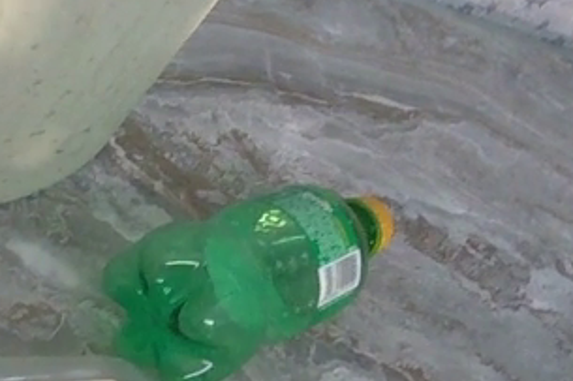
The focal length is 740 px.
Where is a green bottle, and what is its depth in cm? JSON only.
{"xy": [215, 289], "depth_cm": 26.1}
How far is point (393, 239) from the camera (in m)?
0.409
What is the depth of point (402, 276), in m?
0.397
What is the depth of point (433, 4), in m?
0.563
